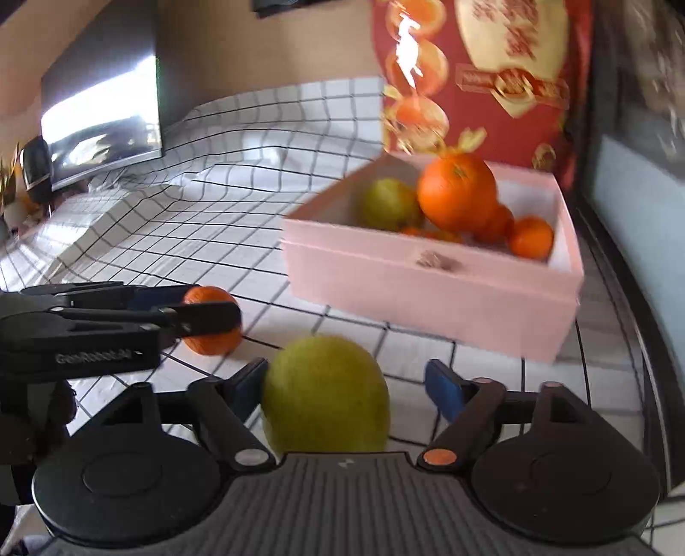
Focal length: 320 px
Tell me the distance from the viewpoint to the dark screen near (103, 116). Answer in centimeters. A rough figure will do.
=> 45 cm
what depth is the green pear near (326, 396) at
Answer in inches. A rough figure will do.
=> 4 in
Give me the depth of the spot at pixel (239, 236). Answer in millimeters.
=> 358 mm
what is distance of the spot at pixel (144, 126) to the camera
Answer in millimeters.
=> 435 mm
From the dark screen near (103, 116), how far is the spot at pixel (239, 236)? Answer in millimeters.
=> 496 mm
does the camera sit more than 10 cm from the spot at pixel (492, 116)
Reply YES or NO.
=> YES
